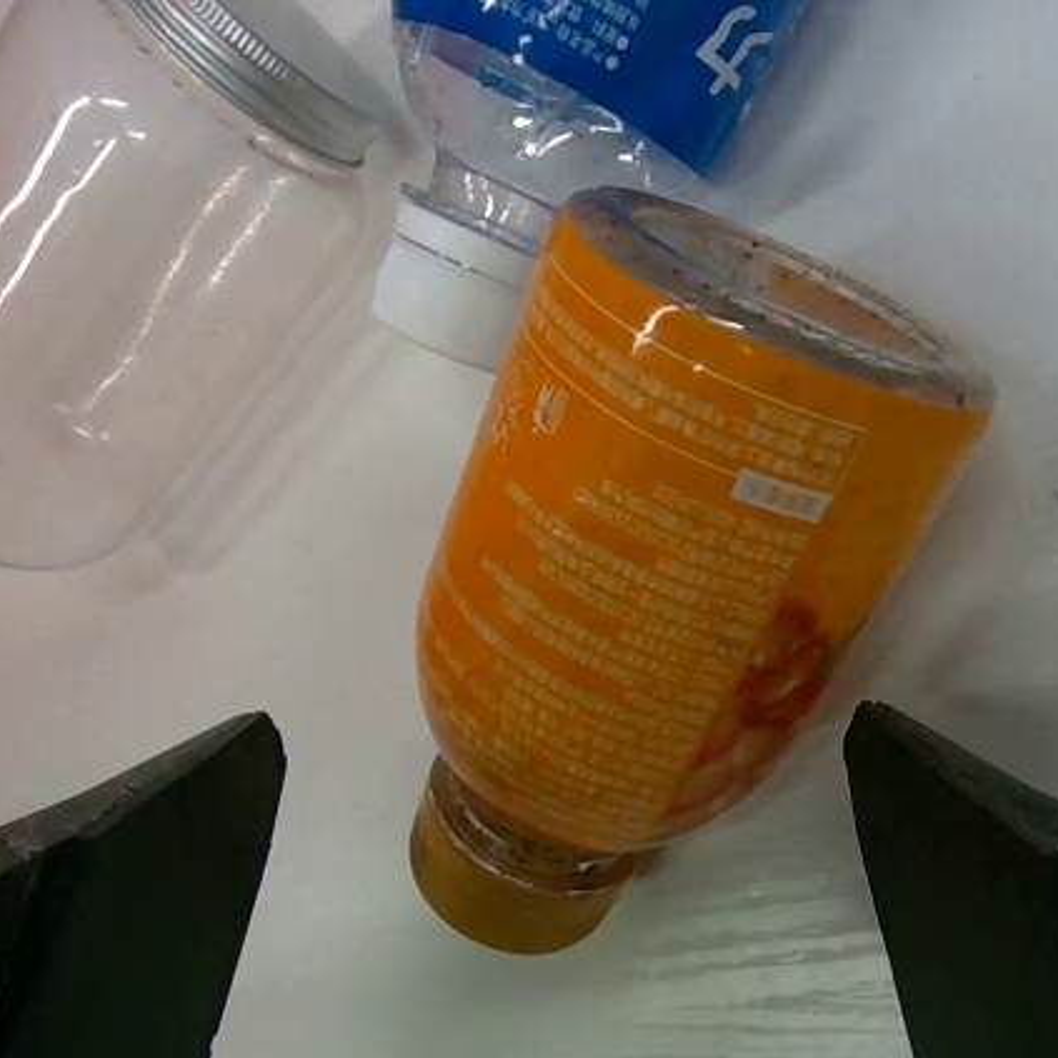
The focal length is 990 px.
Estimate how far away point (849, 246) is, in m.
0.174
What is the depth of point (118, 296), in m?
0.193
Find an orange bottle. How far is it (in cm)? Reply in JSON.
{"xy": [669, 576], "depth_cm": 11.9}
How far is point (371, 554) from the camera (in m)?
0.225
